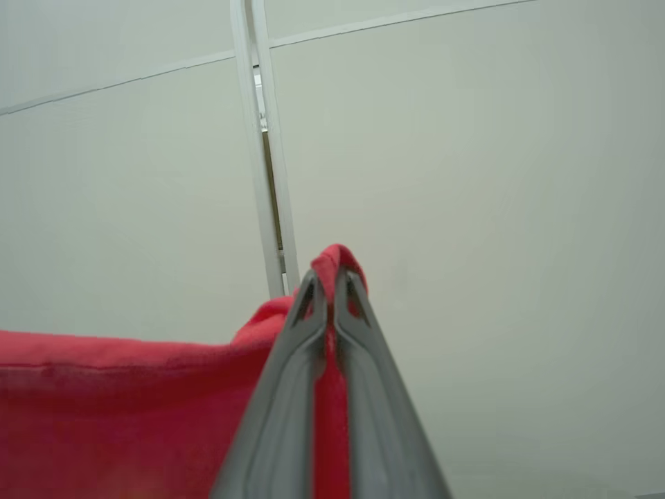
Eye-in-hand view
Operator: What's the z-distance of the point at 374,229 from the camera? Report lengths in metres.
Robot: 0.808 metres.
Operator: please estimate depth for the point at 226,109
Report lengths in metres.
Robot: Approximately 0.813 metres.
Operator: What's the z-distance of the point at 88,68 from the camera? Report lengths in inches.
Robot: 32.8 inches from the camera.
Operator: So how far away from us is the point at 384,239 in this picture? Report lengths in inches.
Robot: Somewhere near 31.8 inches.
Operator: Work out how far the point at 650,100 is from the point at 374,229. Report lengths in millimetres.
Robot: About 668 millimetres, straight-line.
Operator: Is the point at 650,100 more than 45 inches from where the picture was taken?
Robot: Nope.
